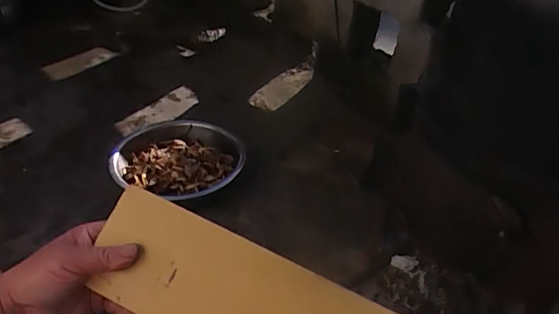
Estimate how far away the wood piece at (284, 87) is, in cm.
178.9
